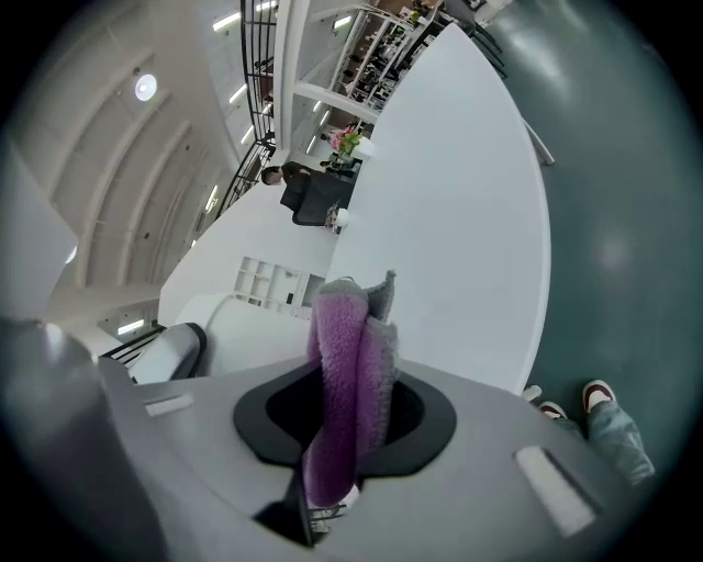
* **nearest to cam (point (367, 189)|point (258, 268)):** Point (367, 189)
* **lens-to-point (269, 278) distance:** 3.15m
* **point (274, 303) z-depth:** 3.17m
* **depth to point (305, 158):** 5.69m
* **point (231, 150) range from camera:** 5.03m
